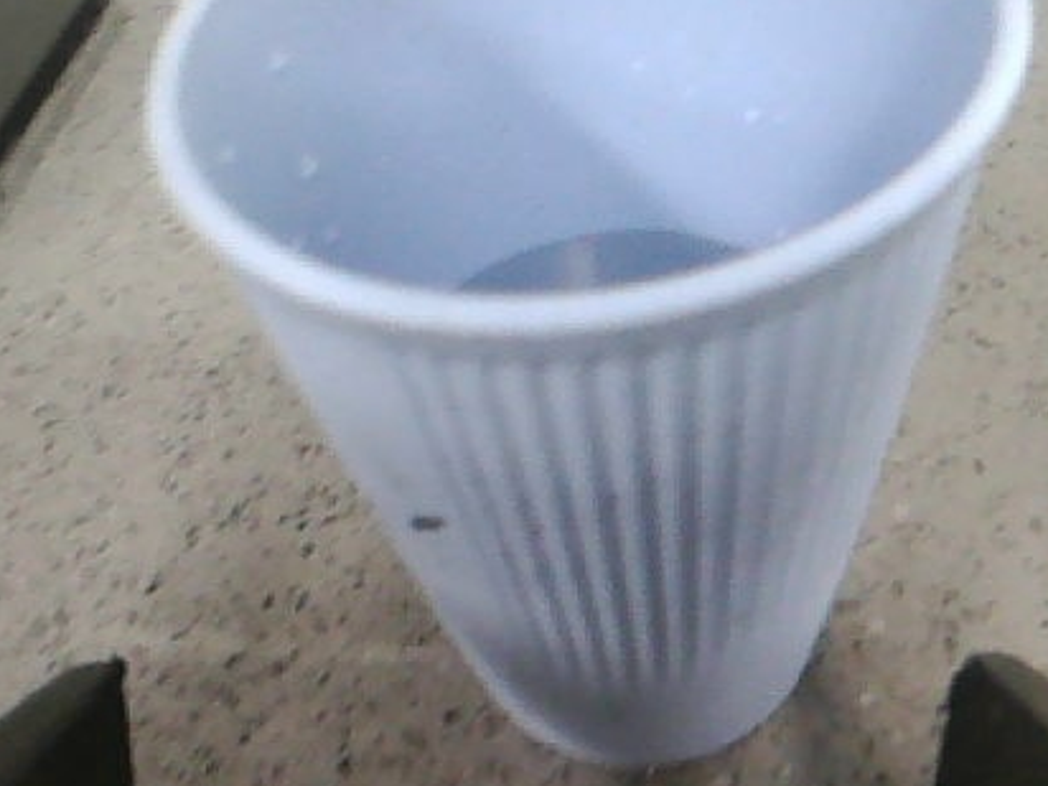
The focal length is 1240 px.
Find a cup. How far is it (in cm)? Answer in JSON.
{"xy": [576, 138], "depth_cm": 17.3}
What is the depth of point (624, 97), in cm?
16.8
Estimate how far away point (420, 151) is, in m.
0.16
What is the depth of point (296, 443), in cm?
23.4
